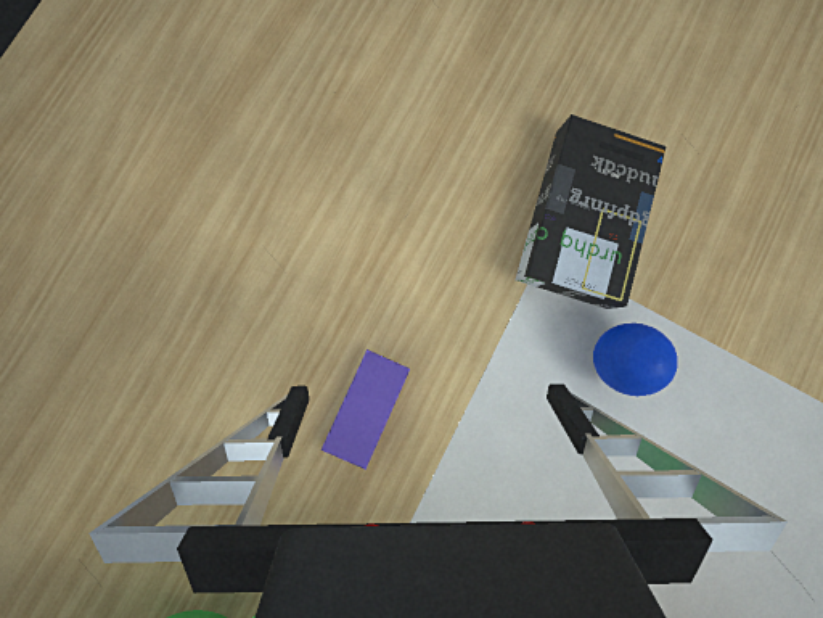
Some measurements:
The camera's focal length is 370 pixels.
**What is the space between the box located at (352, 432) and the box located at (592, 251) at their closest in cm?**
about 7 centimetres

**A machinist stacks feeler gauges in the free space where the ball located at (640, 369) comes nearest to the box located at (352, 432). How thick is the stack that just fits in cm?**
about 9 centimetres

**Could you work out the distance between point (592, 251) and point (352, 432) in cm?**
about 15 centimetres

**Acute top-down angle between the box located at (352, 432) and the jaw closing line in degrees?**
about 66°

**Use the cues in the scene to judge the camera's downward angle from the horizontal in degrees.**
about 84°

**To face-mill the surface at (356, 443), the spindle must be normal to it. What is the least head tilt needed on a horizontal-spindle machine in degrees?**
about 90°

